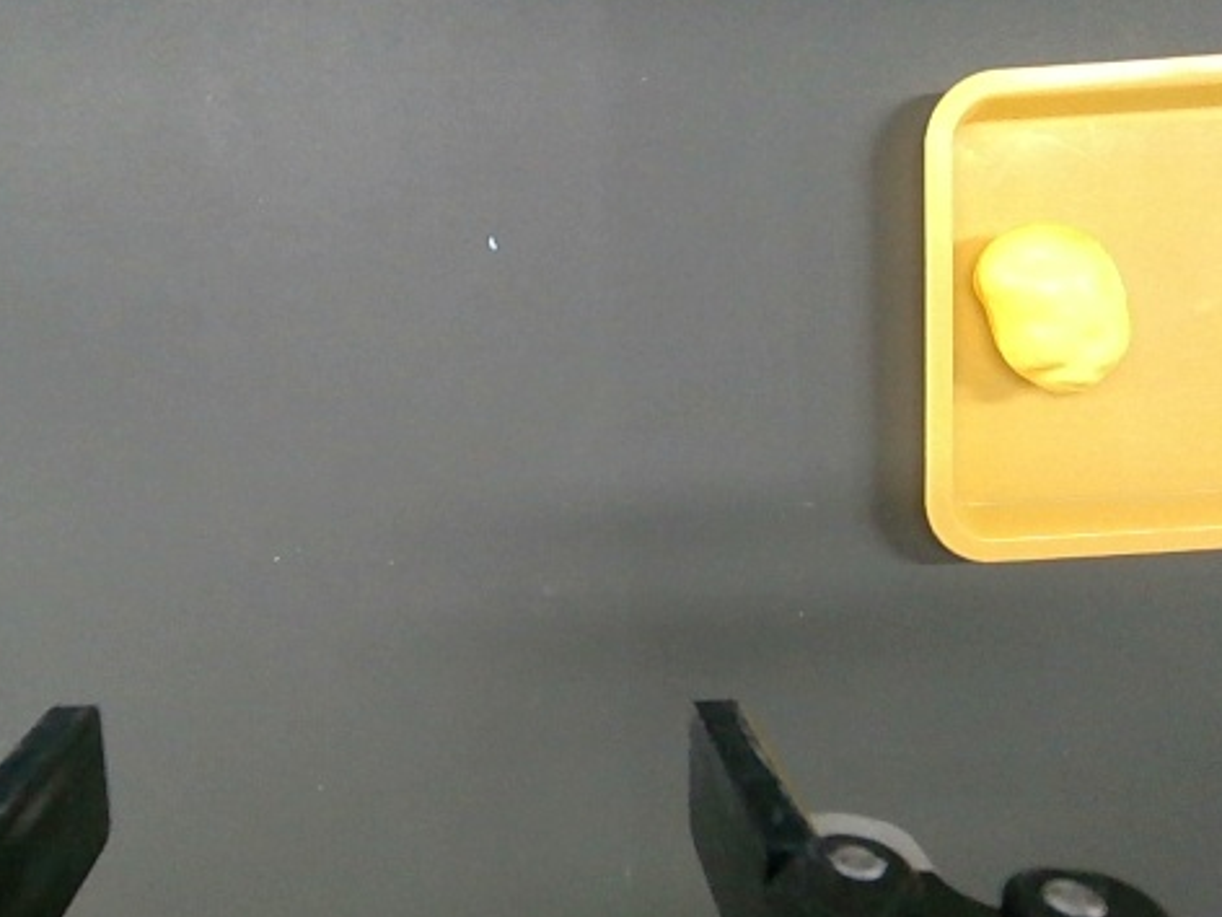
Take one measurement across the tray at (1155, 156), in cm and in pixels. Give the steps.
Actual span ~ 25.8 cm
Edge pixels: (1104, 66), (1104, 553)
Apparent span = 553 - 66 = 487 px
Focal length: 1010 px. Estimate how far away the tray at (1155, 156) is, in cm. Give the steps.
Distance = focal length * actual span / apparent span = 1010 * 25.8 / 487 = 53.5 cm
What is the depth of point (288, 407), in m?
0.579
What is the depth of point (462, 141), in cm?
55.6
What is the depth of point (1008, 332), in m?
0.527
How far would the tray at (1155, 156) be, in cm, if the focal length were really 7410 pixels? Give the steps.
Distance = focal length * actual span / apparent span = 7410 * 25.8 / 487 = 392.6 cm
